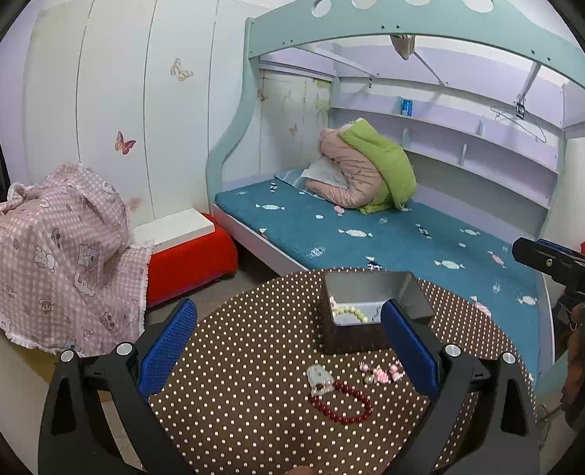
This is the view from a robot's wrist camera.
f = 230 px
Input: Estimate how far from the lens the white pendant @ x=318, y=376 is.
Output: Around 0.241 meters.
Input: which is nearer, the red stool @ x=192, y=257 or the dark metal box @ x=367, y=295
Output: The dark metal box.
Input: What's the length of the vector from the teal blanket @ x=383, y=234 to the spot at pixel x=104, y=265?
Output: Around 1.363 meters.
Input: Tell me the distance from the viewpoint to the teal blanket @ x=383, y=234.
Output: Around 1.140 meters.
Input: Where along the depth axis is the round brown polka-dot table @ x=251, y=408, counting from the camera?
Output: Around 0.205 meters.
